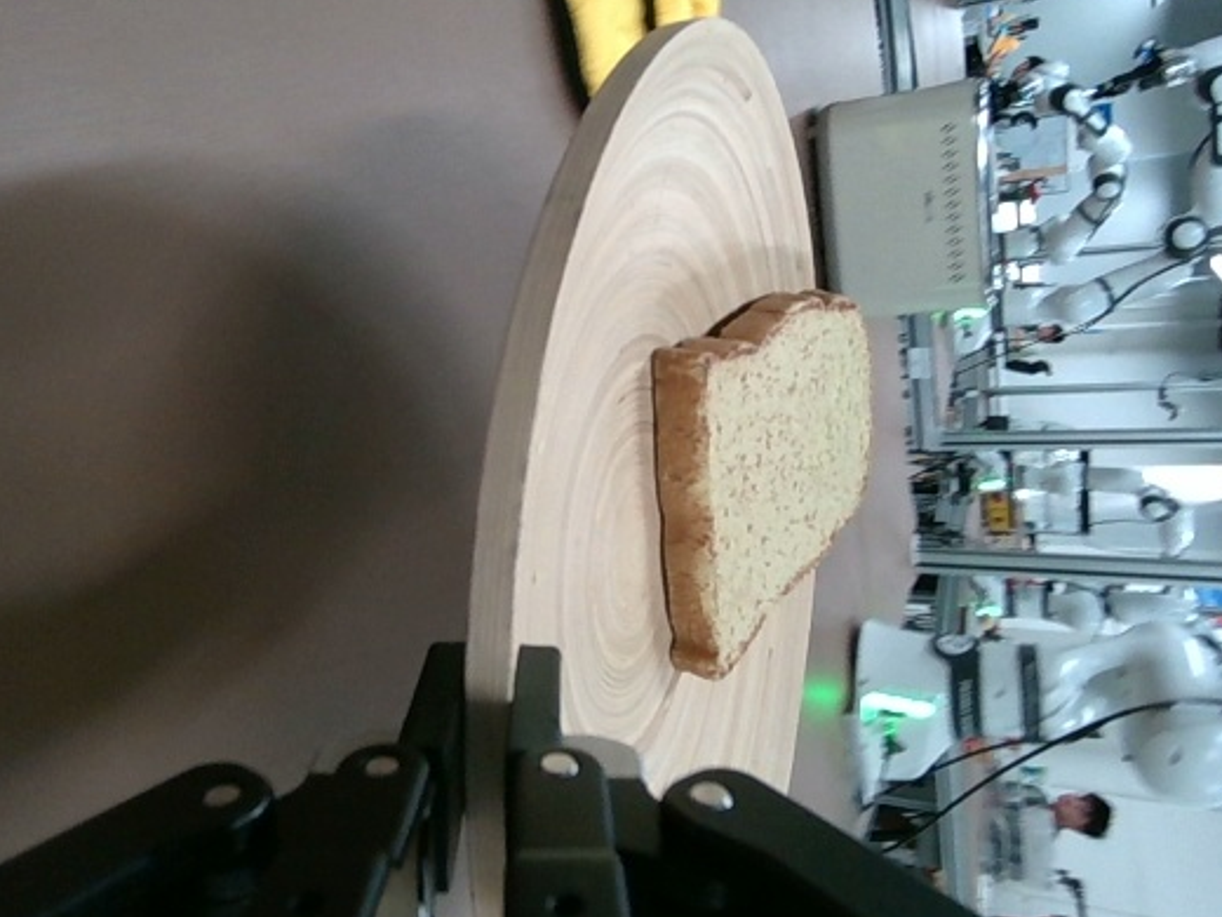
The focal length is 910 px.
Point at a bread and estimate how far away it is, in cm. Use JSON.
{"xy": [762, 400], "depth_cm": 25.7}
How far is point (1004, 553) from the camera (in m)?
1.692
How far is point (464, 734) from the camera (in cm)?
14.3
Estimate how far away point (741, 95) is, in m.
0.257
